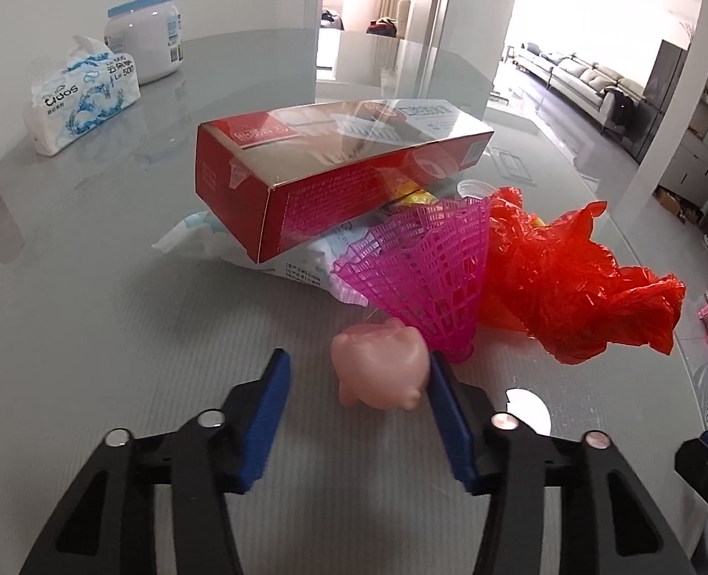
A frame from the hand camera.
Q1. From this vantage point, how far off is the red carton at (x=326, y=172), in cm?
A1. 10.8 cm

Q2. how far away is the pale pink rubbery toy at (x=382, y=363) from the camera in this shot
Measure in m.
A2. 0.107 m

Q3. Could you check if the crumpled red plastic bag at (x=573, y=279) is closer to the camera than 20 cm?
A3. Yes

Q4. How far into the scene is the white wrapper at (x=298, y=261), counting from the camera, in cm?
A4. 14.1 cm

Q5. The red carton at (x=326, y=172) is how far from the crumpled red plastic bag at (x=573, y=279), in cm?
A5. 9.6 cm

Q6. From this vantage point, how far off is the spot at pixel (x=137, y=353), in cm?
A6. 13.6 cm

